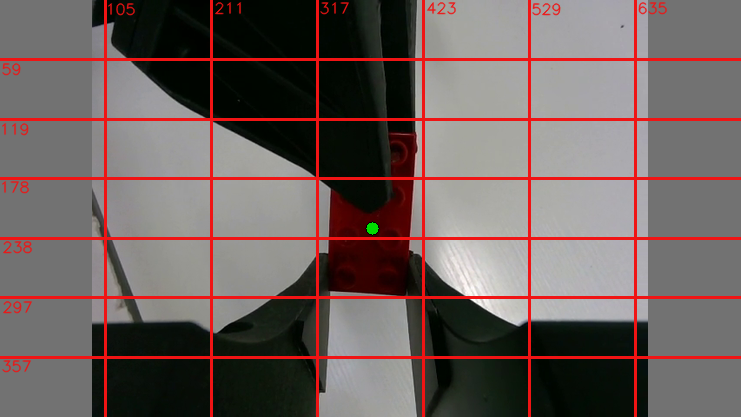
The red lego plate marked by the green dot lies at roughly 5.1 inches from the camera.
